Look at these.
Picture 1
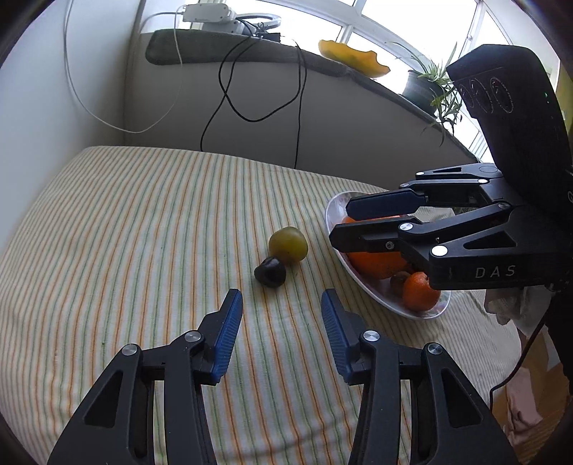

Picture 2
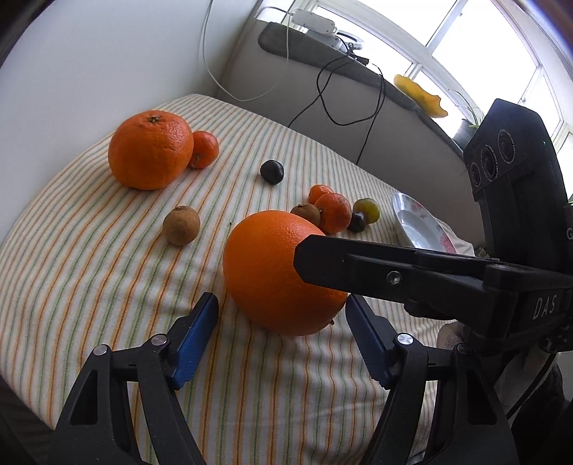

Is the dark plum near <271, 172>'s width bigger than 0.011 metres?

Yes.

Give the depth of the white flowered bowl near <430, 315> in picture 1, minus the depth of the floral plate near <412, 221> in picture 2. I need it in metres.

-0.152 metres.

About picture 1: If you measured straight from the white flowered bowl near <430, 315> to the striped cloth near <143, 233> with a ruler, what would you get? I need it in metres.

About 0.269 metres.

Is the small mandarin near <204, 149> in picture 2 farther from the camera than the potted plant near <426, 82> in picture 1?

No.

